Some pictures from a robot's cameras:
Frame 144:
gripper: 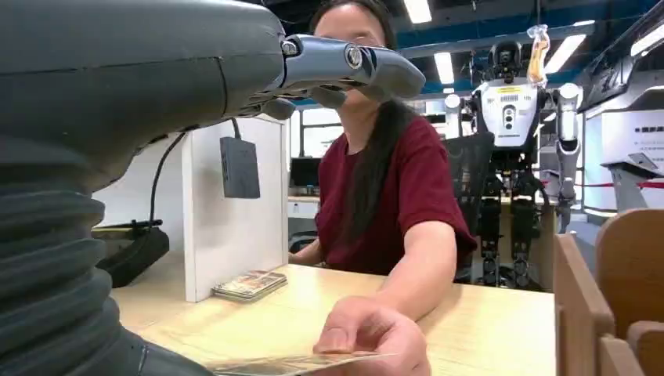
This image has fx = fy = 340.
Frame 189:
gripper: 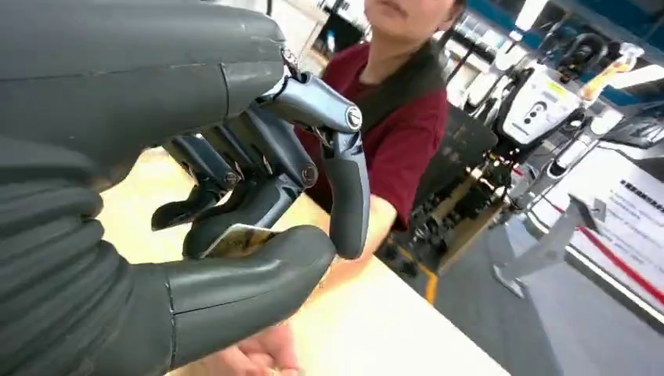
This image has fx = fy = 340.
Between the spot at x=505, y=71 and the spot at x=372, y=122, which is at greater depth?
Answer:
The spot at x=505, y=71.
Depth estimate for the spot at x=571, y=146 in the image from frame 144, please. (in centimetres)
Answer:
169.6 centimeters.
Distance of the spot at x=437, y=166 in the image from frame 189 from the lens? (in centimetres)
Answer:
85.5 centimeters.
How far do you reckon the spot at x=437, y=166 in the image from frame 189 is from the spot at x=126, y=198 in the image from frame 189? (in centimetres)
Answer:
69.7 centimeters.
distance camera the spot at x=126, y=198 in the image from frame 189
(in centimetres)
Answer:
35.4 centimeters.
